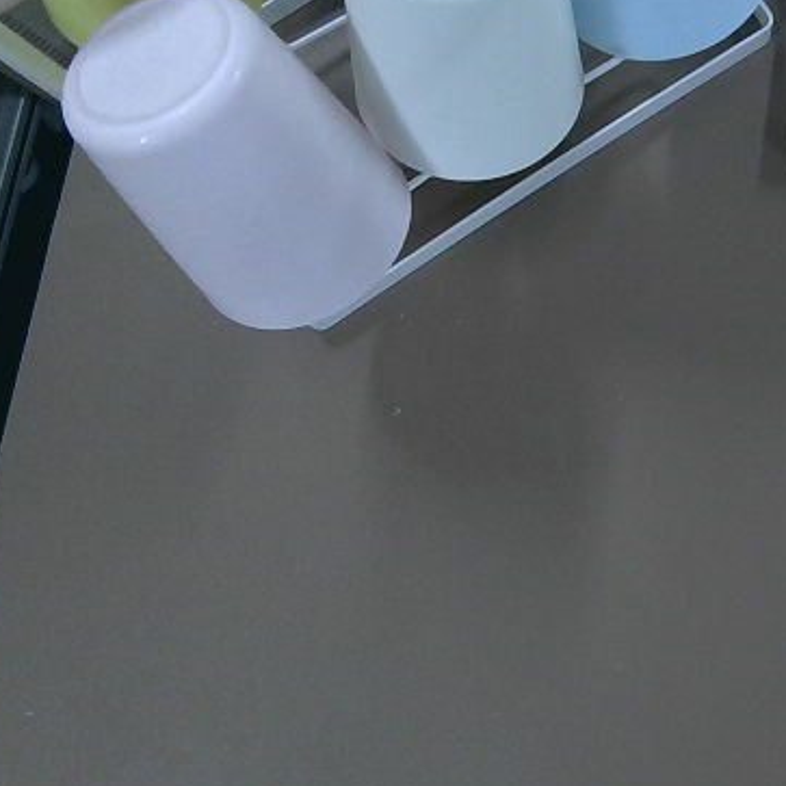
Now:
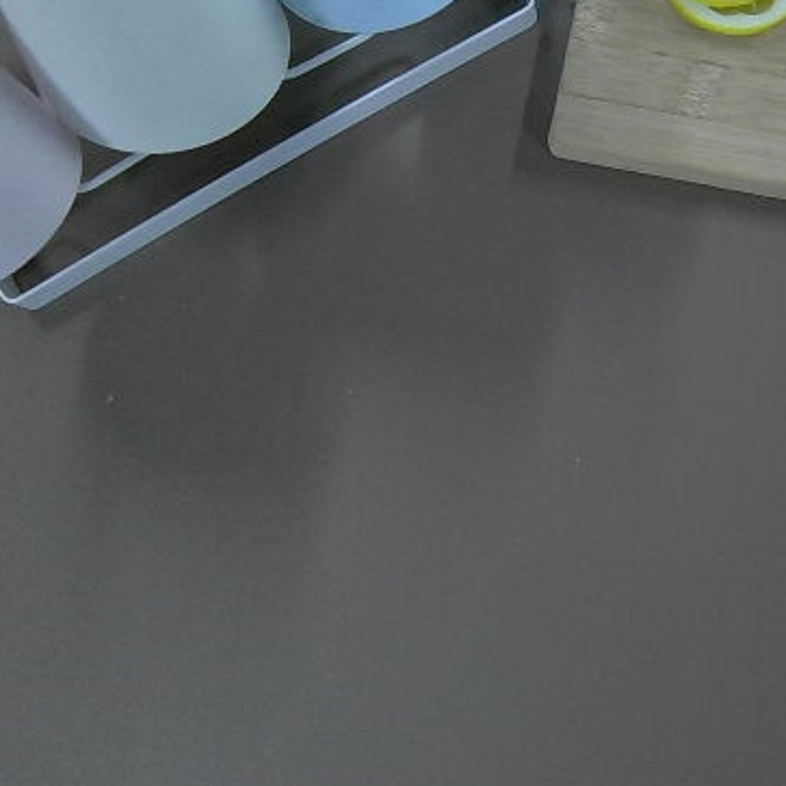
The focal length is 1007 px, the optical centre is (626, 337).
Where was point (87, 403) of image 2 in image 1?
[376, 415]
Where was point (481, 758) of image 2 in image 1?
[764, 739]
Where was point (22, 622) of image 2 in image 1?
[329, 618]
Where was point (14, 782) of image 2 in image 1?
[330, 767]
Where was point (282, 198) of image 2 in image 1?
[543, 217]
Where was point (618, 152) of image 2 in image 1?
out of view
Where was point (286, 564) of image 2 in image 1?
[569, 559]
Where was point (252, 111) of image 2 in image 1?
[557, 140]
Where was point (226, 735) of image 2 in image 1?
[523, 720]
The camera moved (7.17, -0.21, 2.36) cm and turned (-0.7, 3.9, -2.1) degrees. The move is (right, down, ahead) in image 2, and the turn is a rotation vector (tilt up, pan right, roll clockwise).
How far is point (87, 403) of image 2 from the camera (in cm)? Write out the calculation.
Same point in image 1: (376, 415)
Lens distortion: small
Corrected for the turn = (376, 415) rotated by (0.7, -3.9, 2.1) degrees = (300, 393)
Disparity in x = 300 - 87 = 213 px
Pixels from centre = 300 - 626 = -326 px
Depth = (focal length * move right - pixels from centre * move ahead) / disparity = (1007 * 7.17 - (-326) * 2.36) / 213 = (7220.19 - (-769.36)) / 213 = 7989.55 / 213 = 37.5 cm
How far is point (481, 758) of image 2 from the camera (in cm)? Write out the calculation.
Same point in image 1: (764, 739)
Lens distortion: small
Corrected for the turn = (764, 739) rotated by (0.7, -3.9, 2.1) degrees = (680, 726)
Disparity in x = 680 - 481 = 199 px
Pixels from centre = 680 - 626 = 54 px
Depth = (focal length * move right - pixels from centre * move ahead) / disparity = (1007 * 7.17 - 54 * 2.36) / 199 = (7220.19 - 127.44) / 199 = 7092.75 / 199 = 35.6 cm
